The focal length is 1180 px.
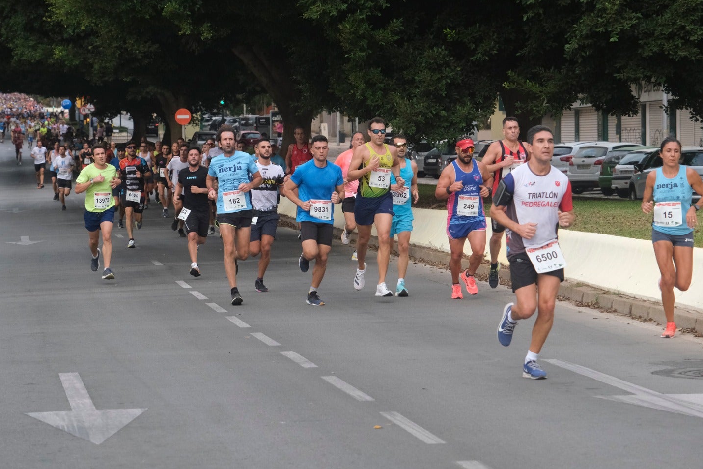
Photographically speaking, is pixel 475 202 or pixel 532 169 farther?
pixel 475 202

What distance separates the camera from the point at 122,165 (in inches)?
951

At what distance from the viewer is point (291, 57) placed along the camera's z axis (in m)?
27.6

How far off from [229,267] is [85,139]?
6530 centimetres

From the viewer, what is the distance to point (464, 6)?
2341 centimetres

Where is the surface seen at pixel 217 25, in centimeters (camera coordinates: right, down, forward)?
(-301, -471, 2673)

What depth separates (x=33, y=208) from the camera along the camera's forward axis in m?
33.5

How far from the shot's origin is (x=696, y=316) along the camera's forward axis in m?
11.0

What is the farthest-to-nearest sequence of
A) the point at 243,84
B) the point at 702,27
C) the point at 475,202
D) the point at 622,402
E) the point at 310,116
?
the point at 243,84 → the point at 310,116 → the point at 702,27 → the point at 475,202 → the point at 622,402

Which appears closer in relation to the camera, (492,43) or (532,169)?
(532,169)

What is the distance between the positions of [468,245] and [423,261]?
1.02 meters

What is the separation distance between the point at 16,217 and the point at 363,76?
37.3 feet

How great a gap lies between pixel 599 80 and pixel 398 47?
3.93 meters

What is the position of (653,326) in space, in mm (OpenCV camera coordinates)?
(2902, 881, 11393)

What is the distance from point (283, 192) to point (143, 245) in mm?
9007

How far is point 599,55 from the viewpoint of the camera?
2222 centimetres

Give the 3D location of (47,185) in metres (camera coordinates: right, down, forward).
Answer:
(-12.38, -1.99, 48.27)

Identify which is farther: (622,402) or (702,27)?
(702,27)

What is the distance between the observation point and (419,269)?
55.9 ft

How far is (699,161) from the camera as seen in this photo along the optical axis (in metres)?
25.6

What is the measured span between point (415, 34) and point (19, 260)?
360 inches

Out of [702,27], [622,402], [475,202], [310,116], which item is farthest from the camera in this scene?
[310,116]

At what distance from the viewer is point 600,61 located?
22.4 metres
